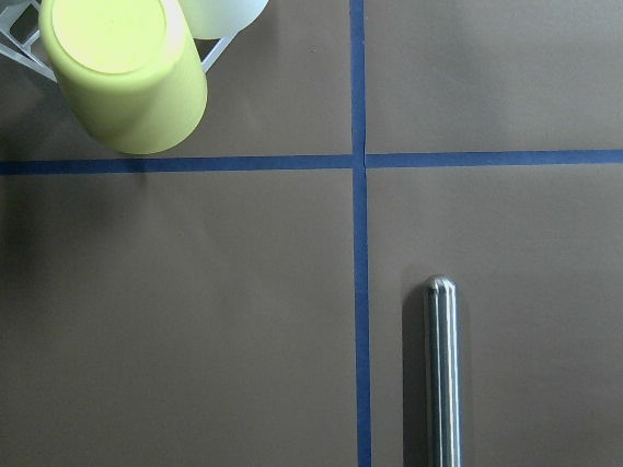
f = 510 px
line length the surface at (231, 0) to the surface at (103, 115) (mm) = 88
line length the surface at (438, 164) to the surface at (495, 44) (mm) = 93
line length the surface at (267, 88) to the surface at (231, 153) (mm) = 53
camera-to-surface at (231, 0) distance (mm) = 259
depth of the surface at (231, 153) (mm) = 359
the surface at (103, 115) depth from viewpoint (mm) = 231
